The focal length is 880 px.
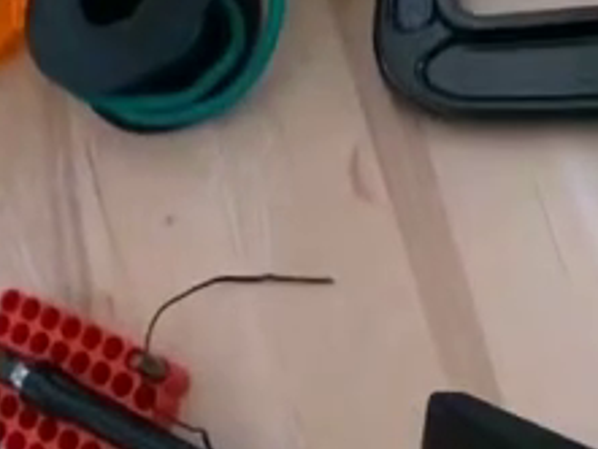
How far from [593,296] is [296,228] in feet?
0.263

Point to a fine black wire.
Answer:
(255, 279)

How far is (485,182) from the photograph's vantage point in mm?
253

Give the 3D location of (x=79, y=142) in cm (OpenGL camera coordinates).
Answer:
(-7.5, 2.8, -29.4)

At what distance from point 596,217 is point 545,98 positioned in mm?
34

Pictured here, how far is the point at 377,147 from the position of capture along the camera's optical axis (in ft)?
0.869

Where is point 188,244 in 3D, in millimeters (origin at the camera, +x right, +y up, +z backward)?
(-35, -6, -270)

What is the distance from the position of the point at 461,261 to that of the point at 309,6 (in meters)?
0.097

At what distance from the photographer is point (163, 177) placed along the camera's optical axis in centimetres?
28.0

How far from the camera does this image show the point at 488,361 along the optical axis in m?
0.236

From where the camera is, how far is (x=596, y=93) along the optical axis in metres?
0.244

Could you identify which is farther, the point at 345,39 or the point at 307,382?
the point at 345,39

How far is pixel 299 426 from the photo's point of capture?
0.241 meters

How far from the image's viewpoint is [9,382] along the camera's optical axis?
24.3 centimetres

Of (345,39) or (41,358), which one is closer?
(41,358)

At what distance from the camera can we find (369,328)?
0.809 ft

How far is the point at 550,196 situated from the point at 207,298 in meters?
0.098
